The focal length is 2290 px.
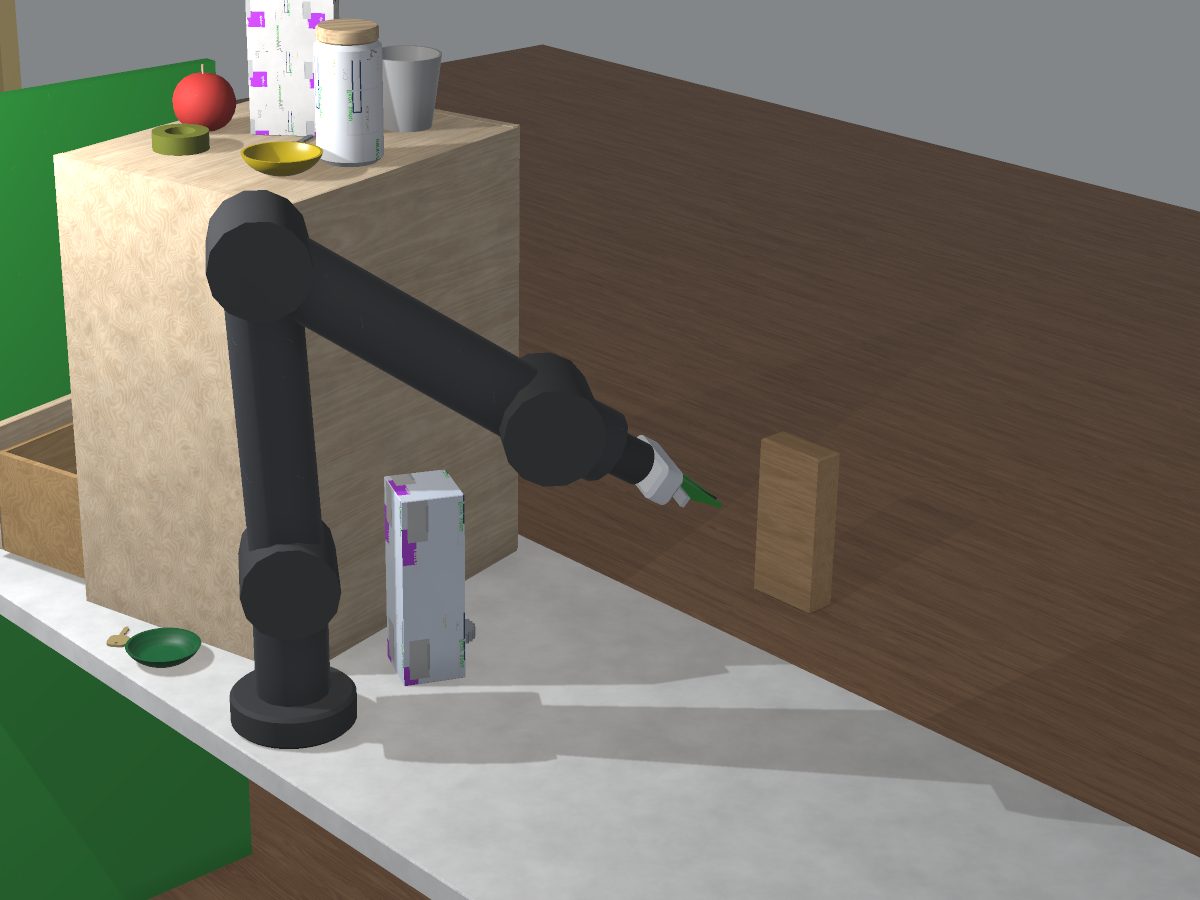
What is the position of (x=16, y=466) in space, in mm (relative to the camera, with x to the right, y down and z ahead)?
(-660, 19, 2586)

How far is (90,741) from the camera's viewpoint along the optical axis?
3.17 metres

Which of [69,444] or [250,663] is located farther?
[69,444]

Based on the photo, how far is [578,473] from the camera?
2.14 meters

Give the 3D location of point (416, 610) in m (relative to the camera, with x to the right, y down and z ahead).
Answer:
(-0.189, 0.165, 2.356)

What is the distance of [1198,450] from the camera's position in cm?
501.6

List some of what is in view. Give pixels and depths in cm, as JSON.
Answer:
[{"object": "jar", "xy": [349, 92], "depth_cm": 230.6}]

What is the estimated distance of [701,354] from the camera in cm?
553.1

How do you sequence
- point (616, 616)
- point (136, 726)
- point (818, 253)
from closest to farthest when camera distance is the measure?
point (616, 616) → point (136, 726) → point (818, 253)

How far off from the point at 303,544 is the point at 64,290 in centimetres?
43.7

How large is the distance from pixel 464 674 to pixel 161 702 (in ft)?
1.03

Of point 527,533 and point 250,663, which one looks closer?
point 250,663

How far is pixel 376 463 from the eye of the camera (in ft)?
7.96

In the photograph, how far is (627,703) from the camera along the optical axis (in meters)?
2.36

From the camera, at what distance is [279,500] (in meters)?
2.18

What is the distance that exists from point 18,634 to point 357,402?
0.89 m

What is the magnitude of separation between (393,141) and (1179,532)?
103.21 inches

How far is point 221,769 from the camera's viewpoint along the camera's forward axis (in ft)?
11.01
